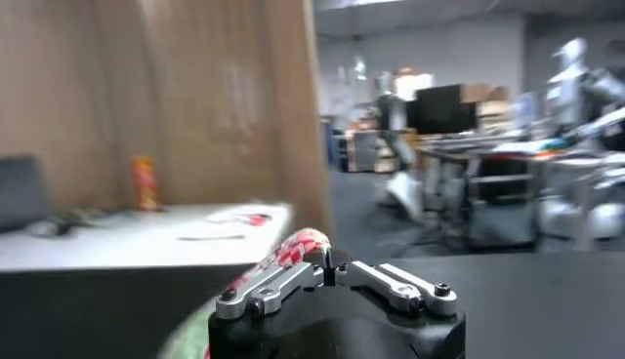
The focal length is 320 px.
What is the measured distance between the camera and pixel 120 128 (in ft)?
4.698

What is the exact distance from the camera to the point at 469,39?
685.3 centimetres

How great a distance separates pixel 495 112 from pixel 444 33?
2.014m

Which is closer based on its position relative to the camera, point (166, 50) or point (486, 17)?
point (166, 50)

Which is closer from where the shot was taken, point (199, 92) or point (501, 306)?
point (501, 306)

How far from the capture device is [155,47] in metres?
1.328

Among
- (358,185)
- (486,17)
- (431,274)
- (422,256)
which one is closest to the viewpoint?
(431,274)

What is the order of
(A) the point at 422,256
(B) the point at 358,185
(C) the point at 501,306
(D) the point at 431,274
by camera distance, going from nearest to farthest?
(C) the point at 501,306, (D) the point at 431,274, (A) the point at 422,256, (B) the point at 358,185

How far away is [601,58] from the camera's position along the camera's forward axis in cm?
670.0

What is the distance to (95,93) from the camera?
141.3cm

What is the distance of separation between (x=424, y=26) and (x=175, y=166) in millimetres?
7019

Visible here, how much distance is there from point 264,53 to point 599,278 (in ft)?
4.299

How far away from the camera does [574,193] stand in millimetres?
2767

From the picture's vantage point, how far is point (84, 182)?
1445 mm

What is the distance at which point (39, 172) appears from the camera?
3.736 ft

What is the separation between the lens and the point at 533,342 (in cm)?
38.0

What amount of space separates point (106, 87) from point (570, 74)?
3045 mm

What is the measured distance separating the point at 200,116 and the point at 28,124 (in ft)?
2.325

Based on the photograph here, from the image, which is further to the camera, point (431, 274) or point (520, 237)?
point (520, 237)

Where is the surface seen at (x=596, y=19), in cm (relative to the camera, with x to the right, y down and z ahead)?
(585.2, -330.5, 657.5)

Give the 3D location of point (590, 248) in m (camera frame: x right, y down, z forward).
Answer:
(1.405, 0.344, 1.606)

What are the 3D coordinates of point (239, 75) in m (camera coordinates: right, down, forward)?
(-0.318, -0.455, 1.392)

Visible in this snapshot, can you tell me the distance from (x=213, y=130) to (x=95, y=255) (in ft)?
2.433
